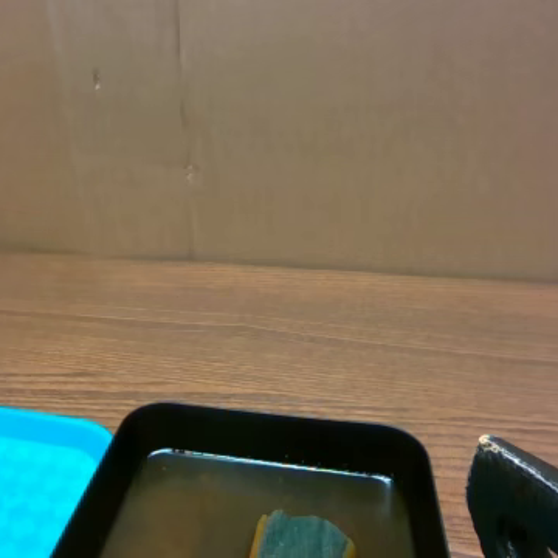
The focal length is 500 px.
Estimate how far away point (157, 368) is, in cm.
44.9
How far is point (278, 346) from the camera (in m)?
0.48
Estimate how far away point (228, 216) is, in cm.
63.1
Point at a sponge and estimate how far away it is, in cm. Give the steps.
Location: (303, 529)
Edges: (256, 533), (343, 533)
Size in pixels = 343 - 256 = 87 px
True size ≈ 4.4 cm
Depth = focal length × true size / size in pixels = 500 × 4.4 / 87 = 25.3 cm
